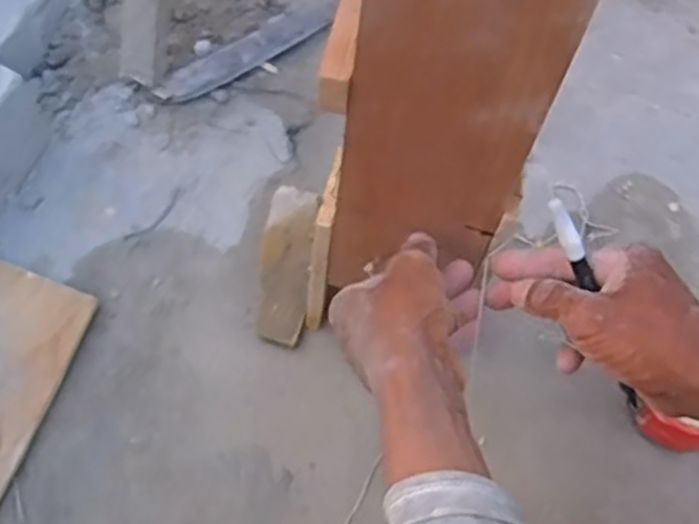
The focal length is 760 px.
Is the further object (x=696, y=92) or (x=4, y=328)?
(x=696, y=92)

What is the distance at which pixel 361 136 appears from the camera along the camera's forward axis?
1.475 feet

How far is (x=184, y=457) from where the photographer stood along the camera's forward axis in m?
0.605

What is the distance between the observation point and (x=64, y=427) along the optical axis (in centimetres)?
60.5

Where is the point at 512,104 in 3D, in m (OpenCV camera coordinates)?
(0.085, -0.082, 0.405)

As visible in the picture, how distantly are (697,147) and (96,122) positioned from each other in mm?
637

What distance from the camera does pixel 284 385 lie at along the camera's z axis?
64.6 cm

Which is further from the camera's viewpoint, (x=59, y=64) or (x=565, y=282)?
(x=59, y=64)

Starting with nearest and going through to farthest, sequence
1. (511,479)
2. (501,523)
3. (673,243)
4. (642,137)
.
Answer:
(501,523) < (511,479) < (673,243) < (642,137)

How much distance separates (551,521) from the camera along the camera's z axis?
1.998ft

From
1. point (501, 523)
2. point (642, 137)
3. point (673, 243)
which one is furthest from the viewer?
point (642, 137)

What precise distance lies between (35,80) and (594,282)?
2.010 feet

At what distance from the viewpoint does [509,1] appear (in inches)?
13.86

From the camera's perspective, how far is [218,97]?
0.805 m

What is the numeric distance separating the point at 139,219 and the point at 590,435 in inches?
17.81

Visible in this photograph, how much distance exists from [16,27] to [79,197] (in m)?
0.177

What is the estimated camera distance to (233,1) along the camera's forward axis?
34.73 inches

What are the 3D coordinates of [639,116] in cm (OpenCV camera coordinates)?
(31.5, -15.8, 85.4)

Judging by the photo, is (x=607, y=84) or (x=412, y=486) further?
(x=607, y=84)

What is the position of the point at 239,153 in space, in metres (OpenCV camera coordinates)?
(-0.113, -0.110, 0.772)

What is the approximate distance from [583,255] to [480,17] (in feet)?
0.509

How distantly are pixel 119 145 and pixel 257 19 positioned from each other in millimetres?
231

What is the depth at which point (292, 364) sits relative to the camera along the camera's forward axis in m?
0.655
